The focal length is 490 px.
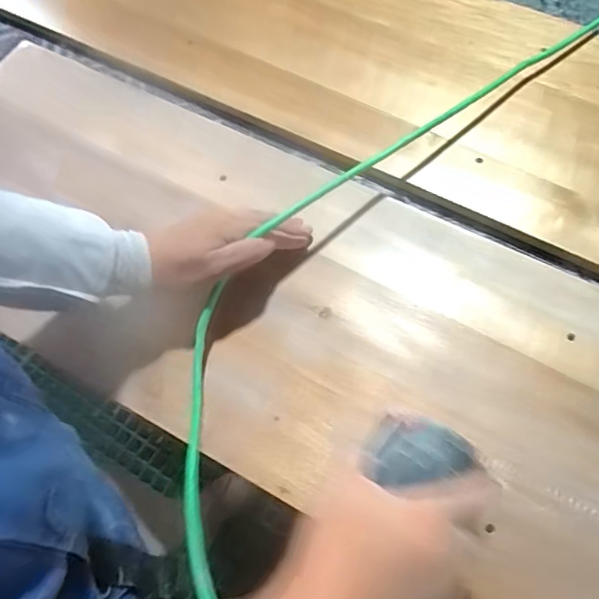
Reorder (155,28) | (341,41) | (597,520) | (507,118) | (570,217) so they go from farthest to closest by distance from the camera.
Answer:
1. (155,28)
2. (341,41)
3. (507,118)
4. (570,217)
5. (597,520)

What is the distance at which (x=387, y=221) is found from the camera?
1.703ft

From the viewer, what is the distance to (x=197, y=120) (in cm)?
64.2

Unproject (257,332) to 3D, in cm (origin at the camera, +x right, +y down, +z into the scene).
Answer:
(-3.5, 3.4, 49.9)

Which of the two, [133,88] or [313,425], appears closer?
[313,425]

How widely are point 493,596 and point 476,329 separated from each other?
0.228 metres

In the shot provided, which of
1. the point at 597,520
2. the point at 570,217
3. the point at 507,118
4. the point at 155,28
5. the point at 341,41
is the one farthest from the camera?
the point at 155,28

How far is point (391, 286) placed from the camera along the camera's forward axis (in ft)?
1.608

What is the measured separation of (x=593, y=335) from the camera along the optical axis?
0.421 metres

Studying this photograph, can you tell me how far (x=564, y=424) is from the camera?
0.398 meters

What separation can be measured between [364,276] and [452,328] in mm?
106

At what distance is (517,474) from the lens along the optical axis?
0.389 meters

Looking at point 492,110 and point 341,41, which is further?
point 341,41

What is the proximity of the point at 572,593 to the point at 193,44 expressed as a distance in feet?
2.496

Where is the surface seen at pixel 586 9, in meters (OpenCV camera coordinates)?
(0.408, -0.408, 0.635)

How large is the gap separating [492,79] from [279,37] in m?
0.283

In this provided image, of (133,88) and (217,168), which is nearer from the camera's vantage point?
(217,168)

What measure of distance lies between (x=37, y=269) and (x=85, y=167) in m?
0.275

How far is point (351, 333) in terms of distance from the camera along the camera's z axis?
1.566 feet

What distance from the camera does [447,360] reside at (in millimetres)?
443

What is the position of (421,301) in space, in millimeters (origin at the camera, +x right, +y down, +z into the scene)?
(128, 3, 479)

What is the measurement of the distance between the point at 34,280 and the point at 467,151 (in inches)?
17.21

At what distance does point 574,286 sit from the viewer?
45.1 centimetres
